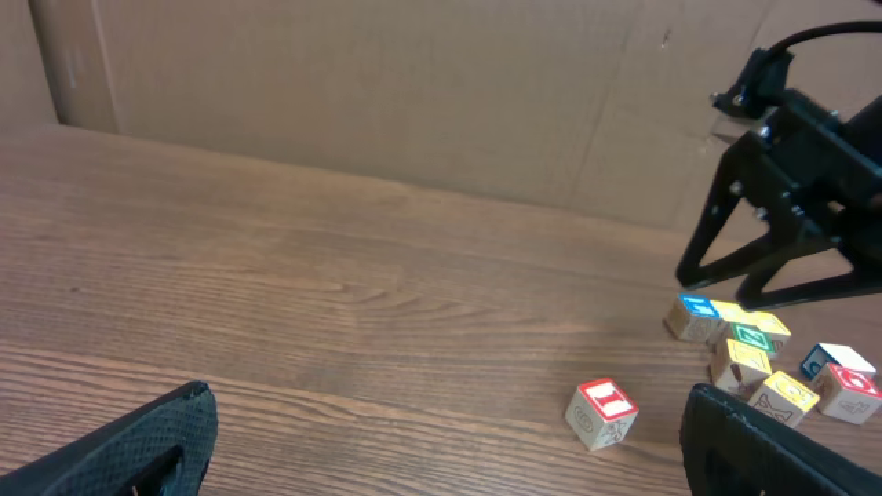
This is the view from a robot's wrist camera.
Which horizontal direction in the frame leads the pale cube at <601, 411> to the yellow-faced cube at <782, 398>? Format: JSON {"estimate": "right"}
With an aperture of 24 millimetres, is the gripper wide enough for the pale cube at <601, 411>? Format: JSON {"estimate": false}
